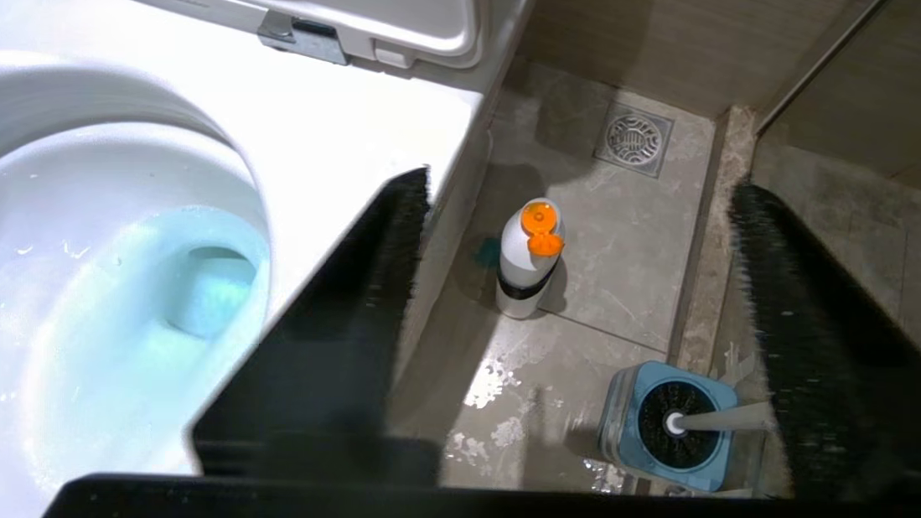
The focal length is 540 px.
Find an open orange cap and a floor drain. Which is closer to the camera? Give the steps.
Open orange cap: pixel (540, 218), depth ~ 47.4 cm
Floor drain: pixel (634, 139), depth ~ 81.5 cm
Depths: 47.4 < 81.5
Answer: open orange cap
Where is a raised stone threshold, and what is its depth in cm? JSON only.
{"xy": [703, 267], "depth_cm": 70.2}
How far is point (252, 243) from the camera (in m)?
0.453
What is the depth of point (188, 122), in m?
0.362
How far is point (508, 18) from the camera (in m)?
0.353
